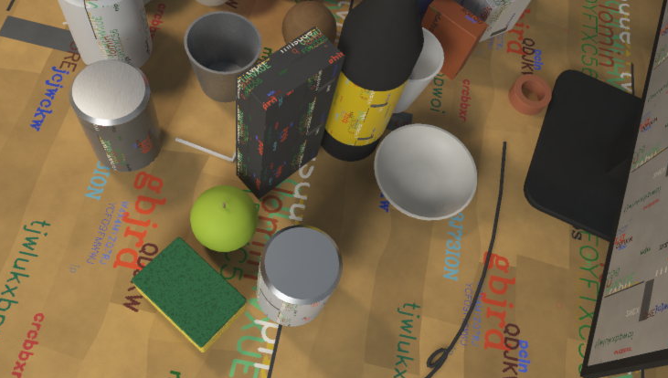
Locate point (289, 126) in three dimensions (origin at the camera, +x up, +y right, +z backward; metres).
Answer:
(0.058, -0.042, -0.543)

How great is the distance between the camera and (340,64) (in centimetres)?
51.6

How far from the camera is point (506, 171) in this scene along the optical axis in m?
0.715

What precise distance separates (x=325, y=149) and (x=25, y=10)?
1.305ft

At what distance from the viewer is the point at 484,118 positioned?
74.1 cm

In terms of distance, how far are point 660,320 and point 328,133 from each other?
1.202ft

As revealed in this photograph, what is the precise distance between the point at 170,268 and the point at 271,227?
122mm

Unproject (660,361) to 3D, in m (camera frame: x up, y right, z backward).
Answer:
(-0.132, 0.249, -0.445)

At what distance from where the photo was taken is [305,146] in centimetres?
62.5

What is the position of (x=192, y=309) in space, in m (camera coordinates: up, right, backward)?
(-0.114, -0.135, -0.554)

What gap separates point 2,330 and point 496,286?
0.509 m

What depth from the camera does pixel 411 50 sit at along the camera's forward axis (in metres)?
0.516

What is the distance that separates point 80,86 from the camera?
551 mm

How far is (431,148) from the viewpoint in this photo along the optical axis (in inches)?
27.58

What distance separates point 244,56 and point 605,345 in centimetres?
49.0

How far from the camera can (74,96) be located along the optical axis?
546mm

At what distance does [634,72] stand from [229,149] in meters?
0.564

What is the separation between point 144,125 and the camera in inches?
22.72
